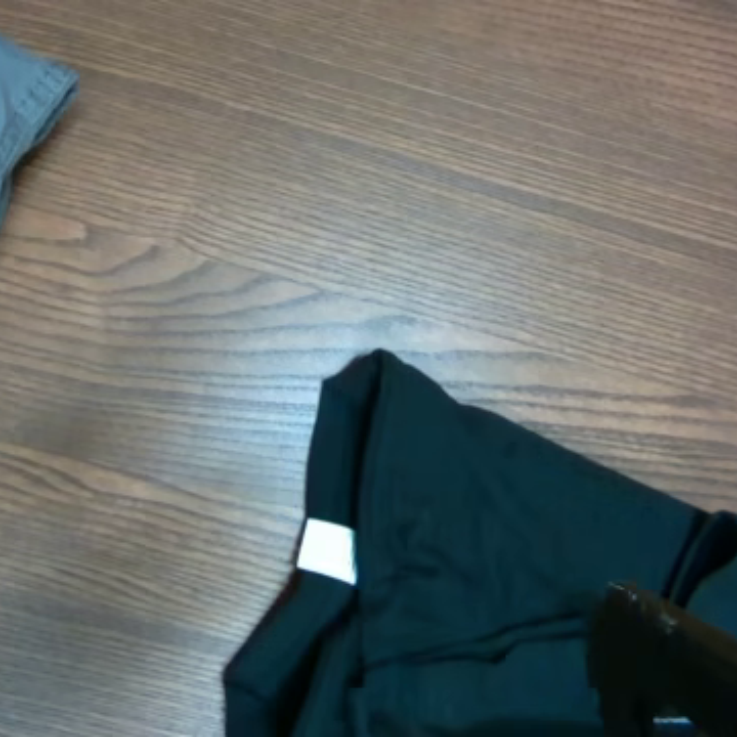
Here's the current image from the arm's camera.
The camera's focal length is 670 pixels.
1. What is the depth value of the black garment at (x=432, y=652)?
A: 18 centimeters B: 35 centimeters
B
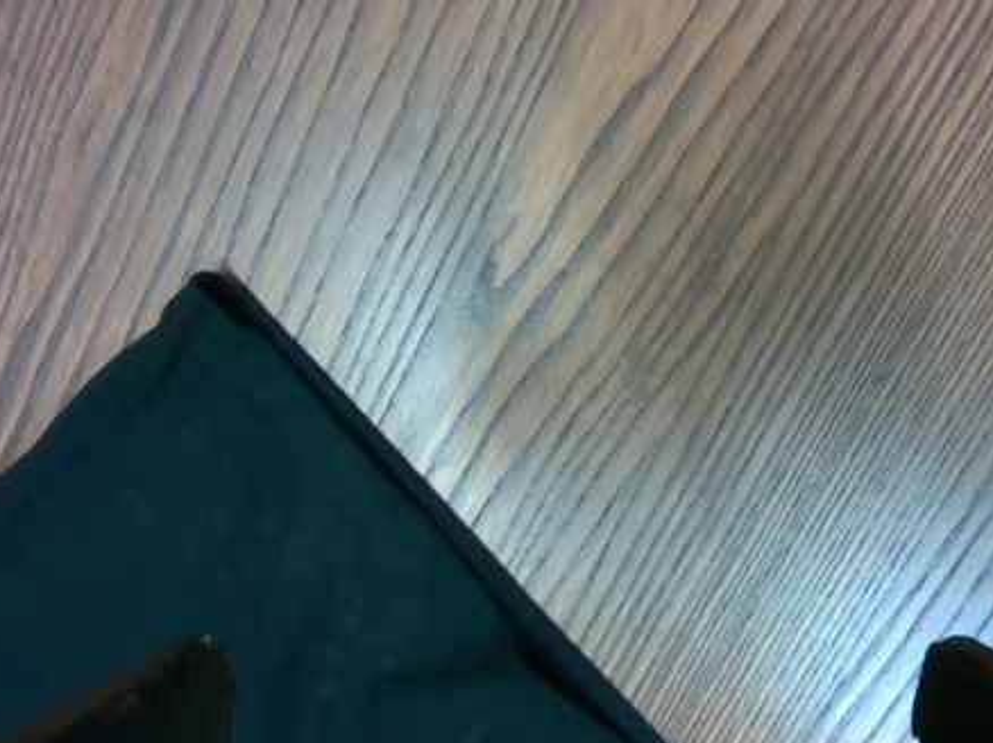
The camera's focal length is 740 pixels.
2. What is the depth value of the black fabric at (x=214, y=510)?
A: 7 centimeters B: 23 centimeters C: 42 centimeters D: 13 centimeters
B
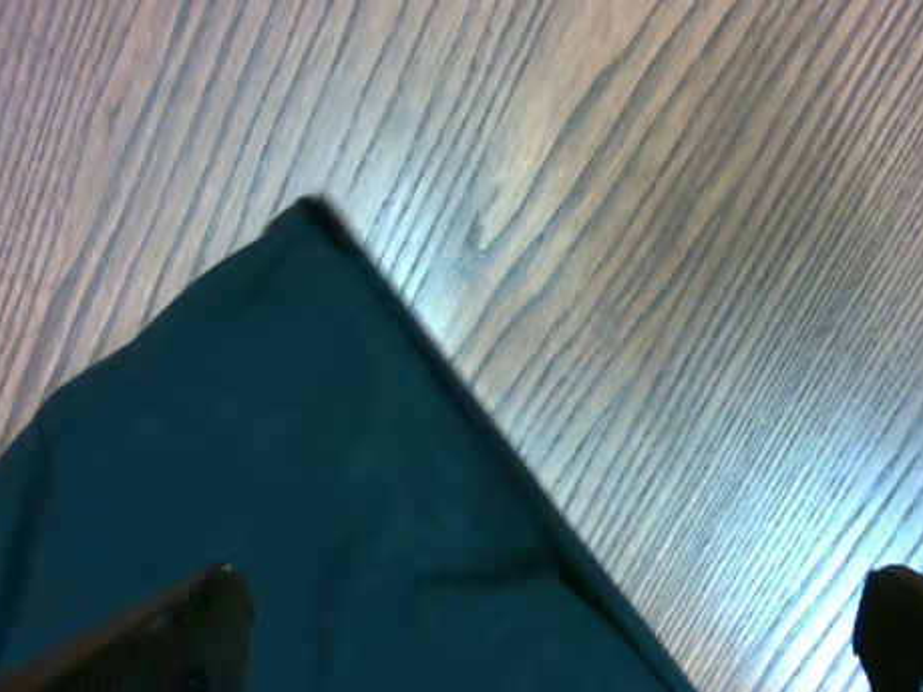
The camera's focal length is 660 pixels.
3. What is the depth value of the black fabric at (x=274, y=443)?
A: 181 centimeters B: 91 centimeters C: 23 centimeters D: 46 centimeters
C
